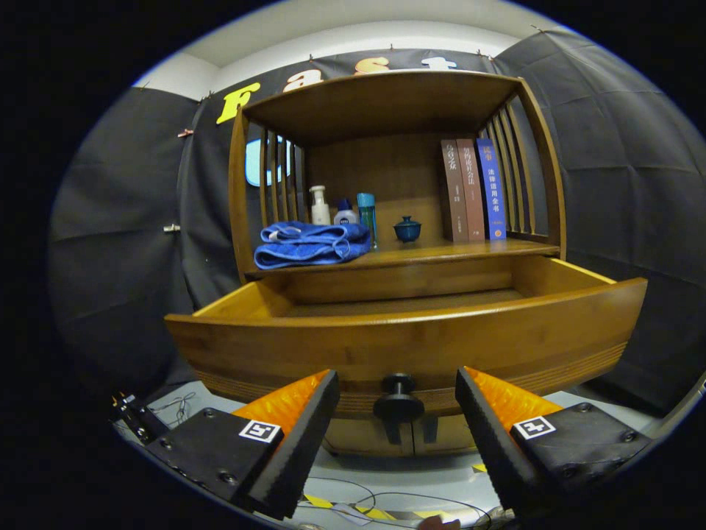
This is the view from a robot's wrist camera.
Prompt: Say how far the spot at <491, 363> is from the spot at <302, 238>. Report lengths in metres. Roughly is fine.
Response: 0.33

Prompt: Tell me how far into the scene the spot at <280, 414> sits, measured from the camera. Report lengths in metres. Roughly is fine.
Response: 0.09

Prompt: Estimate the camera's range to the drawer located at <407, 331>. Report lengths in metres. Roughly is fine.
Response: 0.15

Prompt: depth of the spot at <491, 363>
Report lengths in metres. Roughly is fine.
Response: 0.14

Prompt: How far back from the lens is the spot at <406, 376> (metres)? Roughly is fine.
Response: 0.15

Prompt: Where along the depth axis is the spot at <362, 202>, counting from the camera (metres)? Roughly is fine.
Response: 0.52

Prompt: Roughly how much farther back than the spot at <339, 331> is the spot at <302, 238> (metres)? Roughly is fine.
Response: 0.23

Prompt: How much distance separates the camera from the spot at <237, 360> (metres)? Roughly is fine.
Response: 0.19

